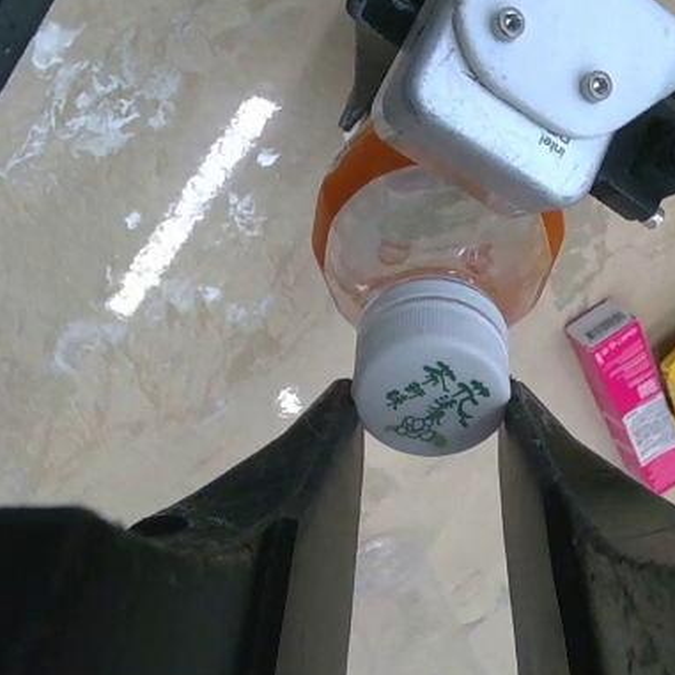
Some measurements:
Q1. After a 90-degree clockwise rotation of the image, is the pink packet @ <606, 333> positioned above or below the bottle @ <429, 270>?
A1. Below

Q2. If the pink packet @ <606, 333> drifted to the right in the image, would it gain clearance from the bottle @ <429, 270>?
A2. Yes

Q3. Considering only the bottle @ <429, 270> and the pink packet @ <606, 333>, is the bottle @ <429, 270> in the foreground or the background?
A3. The foreground

Q4. If I tell someone to run a cable straight from the camera to one object, which needs more cable, the bottle @ <429, 270> or the pink packet @ <606, 333>?
A4. The pink packet

